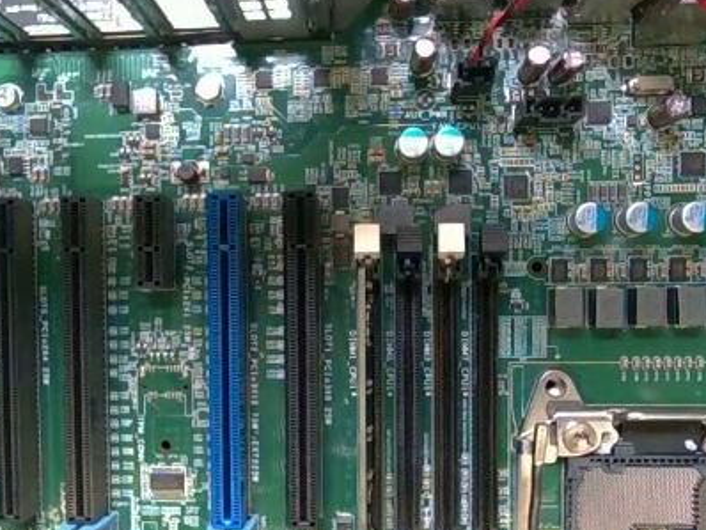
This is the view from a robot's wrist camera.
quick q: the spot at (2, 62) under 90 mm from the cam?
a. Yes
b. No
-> b.
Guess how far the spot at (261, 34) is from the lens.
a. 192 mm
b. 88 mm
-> a.
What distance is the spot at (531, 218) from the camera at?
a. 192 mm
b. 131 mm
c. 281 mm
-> a.
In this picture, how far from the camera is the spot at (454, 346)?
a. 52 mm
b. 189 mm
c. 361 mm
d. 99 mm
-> b.
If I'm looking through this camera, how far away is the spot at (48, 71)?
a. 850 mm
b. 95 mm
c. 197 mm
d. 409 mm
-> c.
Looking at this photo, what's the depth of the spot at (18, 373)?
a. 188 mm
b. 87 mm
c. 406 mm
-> a.
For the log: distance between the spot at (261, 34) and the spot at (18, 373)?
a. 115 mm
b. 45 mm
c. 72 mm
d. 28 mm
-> a.
